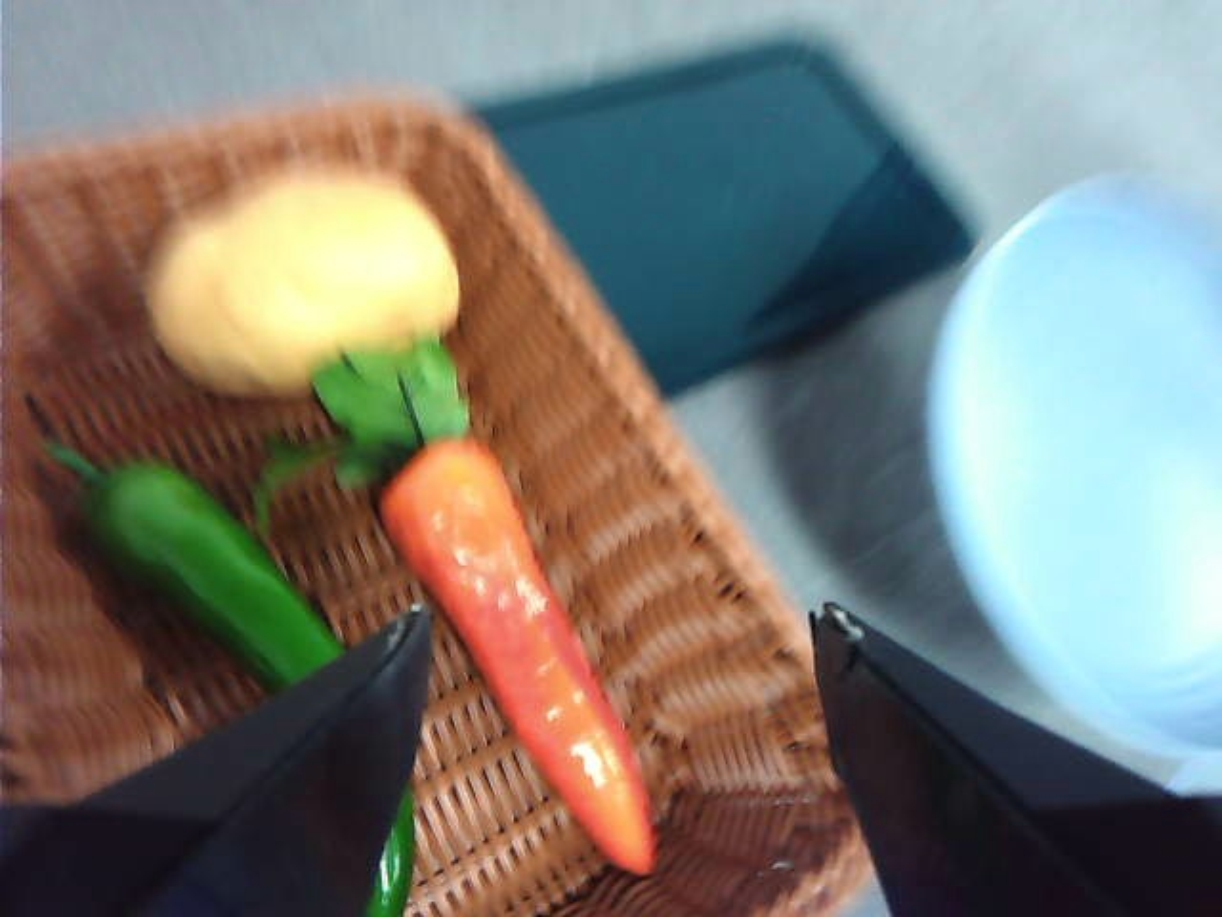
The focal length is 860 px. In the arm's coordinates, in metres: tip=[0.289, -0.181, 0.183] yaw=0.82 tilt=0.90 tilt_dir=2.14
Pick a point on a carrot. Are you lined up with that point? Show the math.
Carrot: pixel (508, 621)
Going straight down, the gripper lands at: (473, 789)
Error right in the image ≈ 0.003 m
Error up in the image ≈ 0.042 m
Image right, in the arm's axes = (cos(yaw), sin(yaw)) = (cos(0.82), sin(0.82)) = (0.682, 0.731)
Image up, in the arm's axes = (-sin(yaw), cos(yaw)) = (-0.731, 0.682)
Move = error right * image right + error up * image up = 0.003 * (0.682, 0.731) + 0.042 * (-0.731, 0.682) = (-0.029, 0.031) m
New position = tip + move = (0.289, -0.181) + (-0.029, 0.031) = (0.260, -0.150) m
Distance to move = sqrt((-0.029)^2 + 0.031^2) = 0.042 m
Lined up (within 0.02 m)? 0.042 >= 0.02, so no
